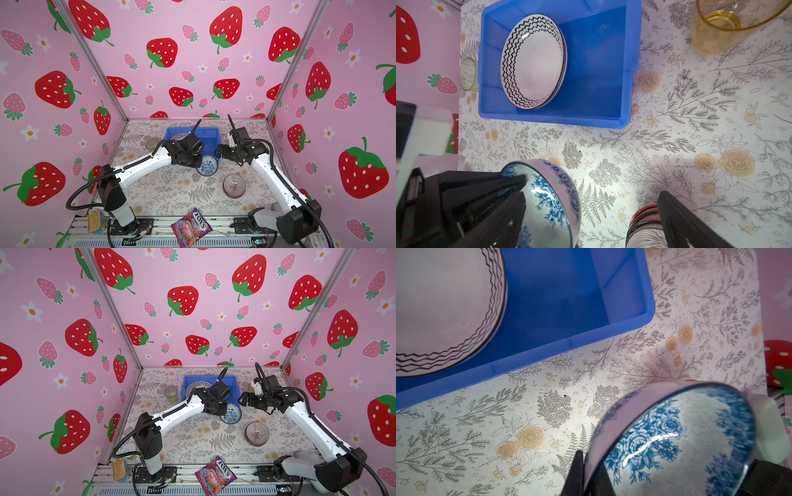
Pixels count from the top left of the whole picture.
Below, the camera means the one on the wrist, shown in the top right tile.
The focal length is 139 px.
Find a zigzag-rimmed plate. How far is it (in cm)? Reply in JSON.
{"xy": [533, 62], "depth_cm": 36.6}
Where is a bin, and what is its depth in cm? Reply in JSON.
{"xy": [599, 75], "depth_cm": 30.5}
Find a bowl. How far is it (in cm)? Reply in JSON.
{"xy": [550, 200], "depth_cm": 19.4}
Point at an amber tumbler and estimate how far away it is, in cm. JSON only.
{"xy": [717, 32], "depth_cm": 15.8}
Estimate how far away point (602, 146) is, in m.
0.309
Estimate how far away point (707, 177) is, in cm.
23.1
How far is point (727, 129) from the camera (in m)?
0.220
